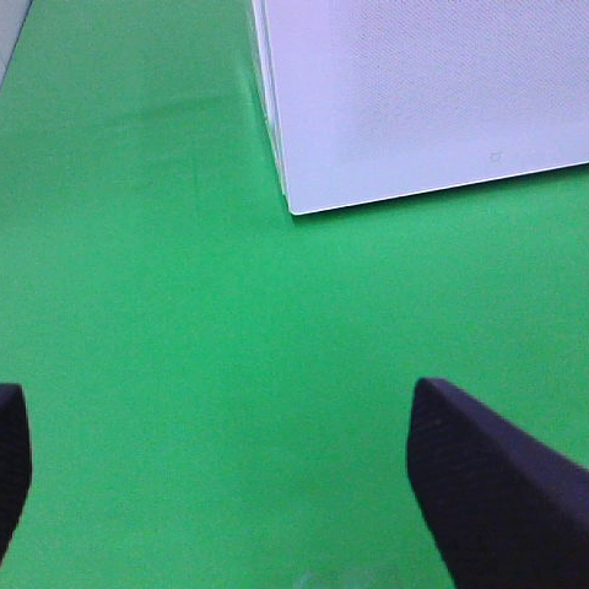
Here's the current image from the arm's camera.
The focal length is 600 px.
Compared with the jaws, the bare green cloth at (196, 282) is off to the left.
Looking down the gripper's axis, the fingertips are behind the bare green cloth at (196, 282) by 39.8 cm.
